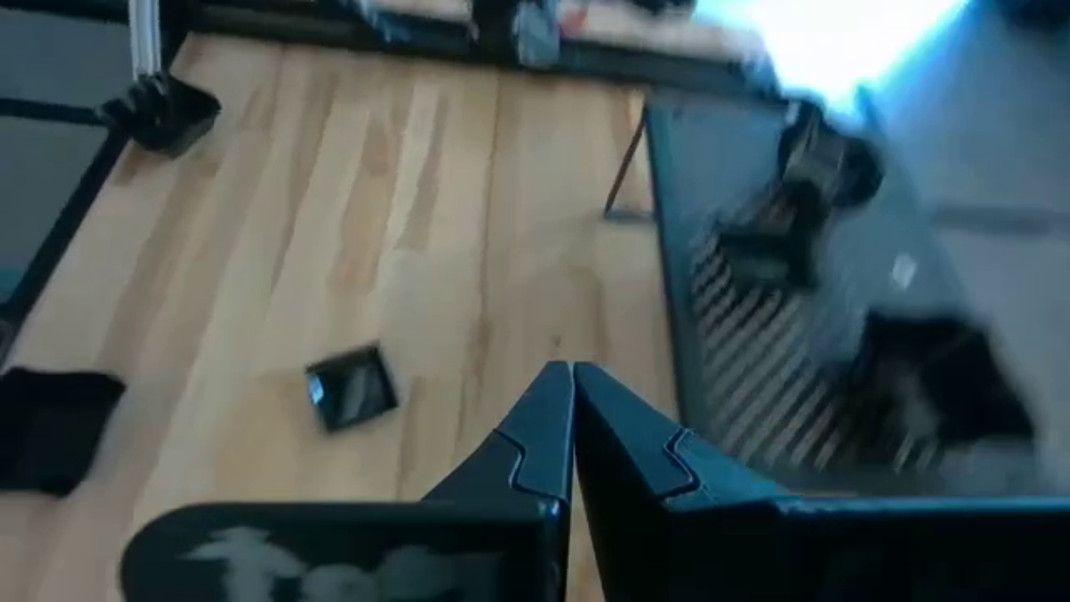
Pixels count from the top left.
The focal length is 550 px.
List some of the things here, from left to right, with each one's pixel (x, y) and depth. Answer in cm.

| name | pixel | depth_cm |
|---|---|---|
| black cloth | [52, 425] | 39.9 |
| small black square object | [353, 387] | 44.6 |
| black metal bracket | [611, 211] | 58.7 |
| black robotic device | [823, 171] | 41.5 |

